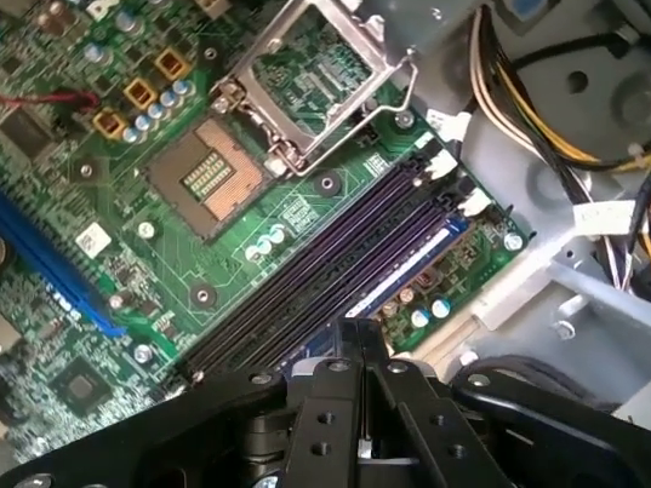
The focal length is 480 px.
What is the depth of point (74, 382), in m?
0.217
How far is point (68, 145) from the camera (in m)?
0.208
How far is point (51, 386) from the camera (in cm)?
21.7
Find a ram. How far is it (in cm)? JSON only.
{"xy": [407, 265], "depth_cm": 18.7}
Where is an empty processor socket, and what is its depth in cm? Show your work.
Position in the image: (209, 167)
Edges: (176, 142), (239, 213)
Span in the image = √((239 − 176)² + (213 − 142)²) = 95 px
True span ≈ 4.0 cm
Depth = focal length × true span / span in the image = 480 × 4.0 / 95 = 20.2 cm
